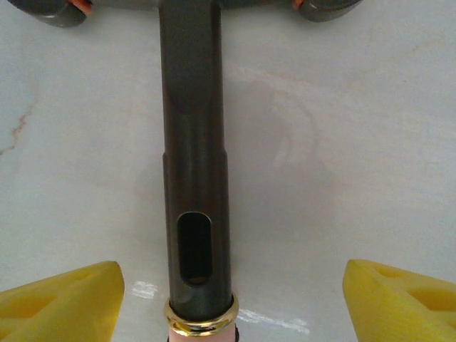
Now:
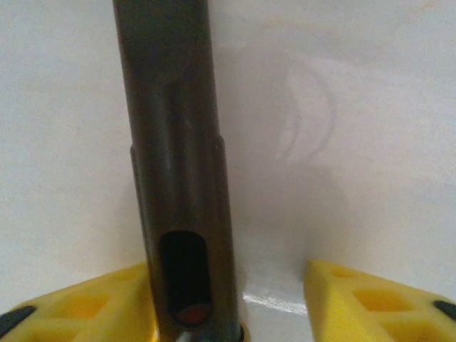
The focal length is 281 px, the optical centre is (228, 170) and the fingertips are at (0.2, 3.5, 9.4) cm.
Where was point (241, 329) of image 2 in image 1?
[232, 297]
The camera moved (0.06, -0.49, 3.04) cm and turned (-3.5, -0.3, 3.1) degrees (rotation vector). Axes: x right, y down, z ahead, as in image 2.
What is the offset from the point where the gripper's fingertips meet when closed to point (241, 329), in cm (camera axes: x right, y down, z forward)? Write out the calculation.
In image 1: (232, 297)
Lens distortion: small
Without the rotation = (232, 297) rotated by (3.5, 0.3, -3.1) degrees = (240, 276)
Shift in y = 276 - 329 = -53 px
Pixels from centre = 276 - 170 = 106 px
Depth = (focal length * move down - pixels from centre * move ahead) / shift = (281 * (-0.49) - 106 * 3.04) / (-53) = (-137.69 - 322.24) / (-53) = -459.93 / (-53) = 8.7 cm
Right of the camera = (x - centre x) * depth / focal length = (241 - 228) * 8.7 / 281 = 0.4 cm
Down from the camera = (y - centre y) * depth / focal length = (329 - 170) * 8.7 / 281 = 4.9 cm
Offset = (right, down, depth) - fingertips = (0.4, 4.9, 8.7) - (0.2, 3.5, 9.4) = (0.2, 1.4, -0.7) cm
Would the fingertips close on that exact spot? maybe
